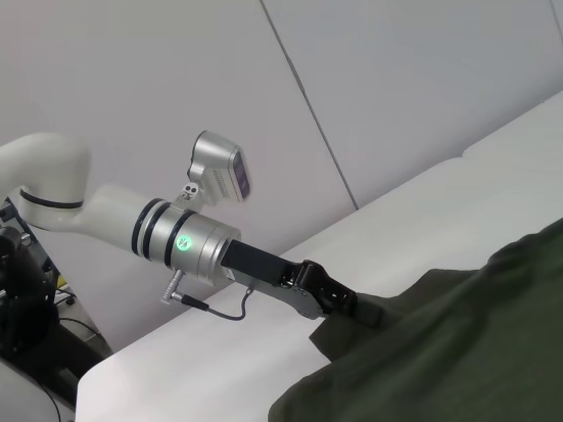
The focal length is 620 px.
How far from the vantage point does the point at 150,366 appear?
0.724 metres

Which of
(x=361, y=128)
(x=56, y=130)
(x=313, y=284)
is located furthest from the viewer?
(x=361, y=128)

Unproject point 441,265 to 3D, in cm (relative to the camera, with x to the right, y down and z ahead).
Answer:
(16.1, 5.4, 61.9)

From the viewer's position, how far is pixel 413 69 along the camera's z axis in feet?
2.863

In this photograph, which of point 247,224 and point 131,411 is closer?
point 131,411

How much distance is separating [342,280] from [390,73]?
330mm

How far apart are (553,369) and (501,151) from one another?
455 mm

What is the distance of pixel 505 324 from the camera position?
48.1cm

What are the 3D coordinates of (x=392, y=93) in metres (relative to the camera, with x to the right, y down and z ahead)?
(0.156, -0.165, 0.872)

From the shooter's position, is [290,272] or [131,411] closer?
[290,272]

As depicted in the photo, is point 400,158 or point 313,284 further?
point 400,158

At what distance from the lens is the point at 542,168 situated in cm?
71.6

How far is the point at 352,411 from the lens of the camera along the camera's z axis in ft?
1.552

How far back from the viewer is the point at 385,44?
85.3 cm

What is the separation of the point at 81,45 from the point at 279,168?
0.954 feet

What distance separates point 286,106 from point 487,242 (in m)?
0.340

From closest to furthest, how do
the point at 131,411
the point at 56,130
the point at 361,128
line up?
the point at 131,411
the point at 56,130
the point at 361,128

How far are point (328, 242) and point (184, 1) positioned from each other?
35.1 centimetres

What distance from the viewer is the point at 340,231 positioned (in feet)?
2.725

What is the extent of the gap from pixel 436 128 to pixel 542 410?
573 mm

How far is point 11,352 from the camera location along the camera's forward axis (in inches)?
64.57

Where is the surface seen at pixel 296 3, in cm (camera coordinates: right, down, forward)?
(2.0, -26.8, 80.7)

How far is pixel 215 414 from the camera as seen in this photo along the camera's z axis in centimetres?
57.0
